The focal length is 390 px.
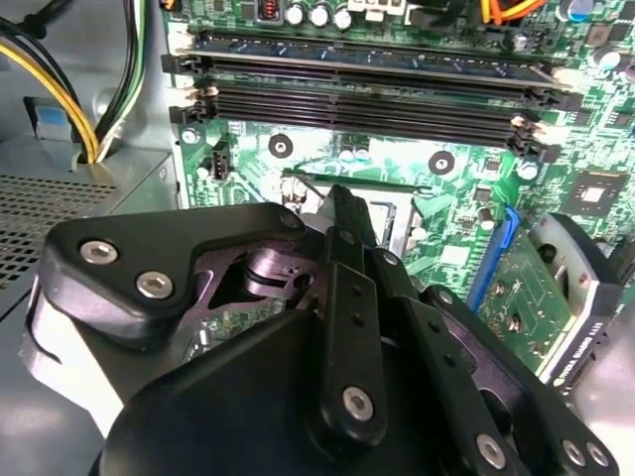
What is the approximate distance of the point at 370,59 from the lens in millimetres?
137

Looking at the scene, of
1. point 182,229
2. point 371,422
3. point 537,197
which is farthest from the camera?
point 537,197

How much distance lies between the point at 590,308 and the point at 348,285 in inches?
3.72

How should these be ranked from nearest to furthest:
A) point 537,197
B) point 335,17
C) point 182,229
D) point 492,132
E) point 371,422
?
point 371,422 < point 182,229 < point 335,17 < point 492,132 < point 537,197

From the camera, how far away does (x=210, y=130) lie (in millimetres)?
185

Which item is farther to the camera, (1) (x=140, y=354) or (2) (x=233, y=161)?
(2) (x=233, y=161)

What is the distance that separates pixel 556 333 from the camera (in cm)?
14.0

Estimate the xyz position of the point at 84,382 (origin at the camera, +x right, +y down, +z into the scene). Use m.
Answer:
(-0.041, 0.026, 0.069)

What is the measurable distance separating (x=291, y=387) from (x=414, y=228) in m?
0.147

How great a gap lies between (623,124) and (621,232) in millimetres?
58

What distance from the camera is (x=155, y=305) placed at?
6.7cm

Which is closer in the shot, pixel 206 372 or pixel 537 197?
pixel 206 372

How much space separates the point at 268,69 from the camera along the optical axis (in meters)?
0.160

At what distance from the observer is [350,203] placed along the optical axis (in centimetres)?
14.9

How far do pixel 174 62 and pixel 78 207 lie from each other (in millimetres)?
69

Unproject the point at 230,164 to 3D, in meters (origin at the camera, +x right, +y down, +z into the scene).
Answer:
(-0.042, -0.035, 0.193)

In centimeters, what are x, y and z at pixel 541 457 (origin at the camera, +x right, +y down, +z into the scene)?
(4.6, 4.5, 7.9)

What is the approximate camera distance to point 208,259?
90 millimetres

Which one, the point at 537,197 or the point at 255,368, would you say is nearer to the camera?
the point at 255,368

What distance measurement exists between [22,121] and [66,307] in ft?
0.625

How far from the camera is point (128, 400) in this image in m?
0.062

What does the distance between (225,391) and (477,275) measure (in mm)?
183

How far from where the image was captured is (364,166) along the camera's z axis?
18.7 cm
